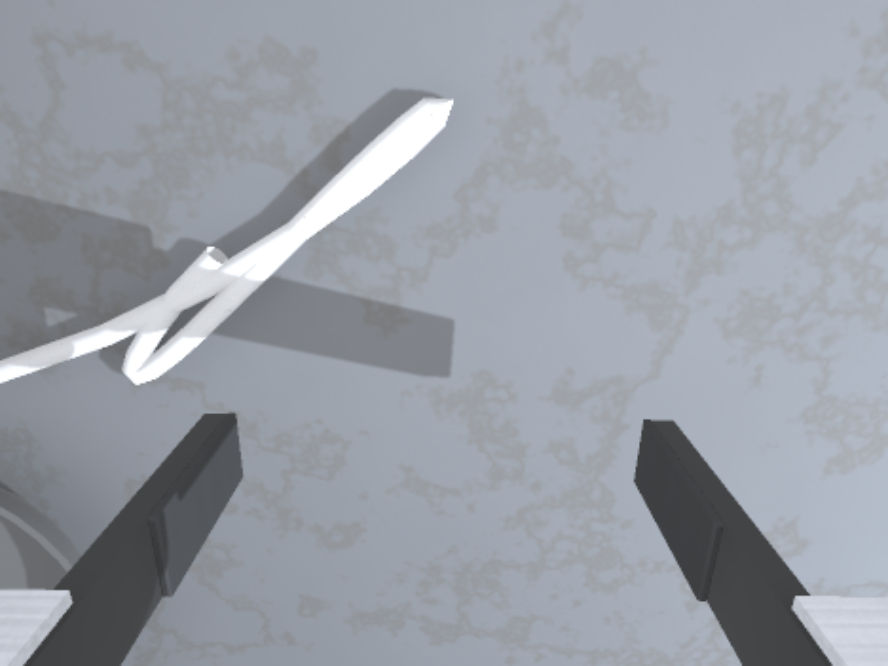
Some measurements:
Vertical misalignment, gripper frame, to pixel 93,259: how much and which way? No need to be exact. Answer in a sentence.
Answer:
It's 4 cm up.
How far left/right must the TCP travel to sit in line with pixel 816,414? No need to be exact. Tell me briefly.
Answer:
Roughly 12 cm right.
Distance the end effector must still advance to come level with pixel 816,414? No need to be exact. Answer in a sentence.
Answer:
That'd be 3 cm.
